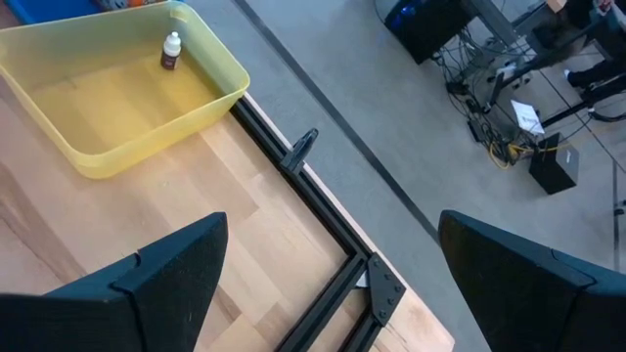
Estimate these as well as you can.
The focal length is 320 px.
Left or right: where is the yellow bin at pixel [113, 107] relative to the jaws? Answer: left
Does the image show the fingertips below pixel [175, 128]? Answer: yes
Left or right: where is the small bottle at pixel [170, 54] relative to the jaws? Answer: left
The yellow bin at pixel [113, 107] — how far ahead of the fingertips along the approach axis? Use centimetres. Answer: 23.3 cm
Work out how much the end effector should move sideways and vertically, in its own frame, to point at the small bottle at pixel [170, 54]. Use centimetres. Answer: 16.8 cm to the left / 5.7 cm up
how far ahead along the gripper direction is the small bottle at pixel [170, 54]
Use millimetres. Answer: 283 mm
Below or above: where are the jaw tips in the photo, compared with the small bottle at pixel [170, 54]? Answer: below
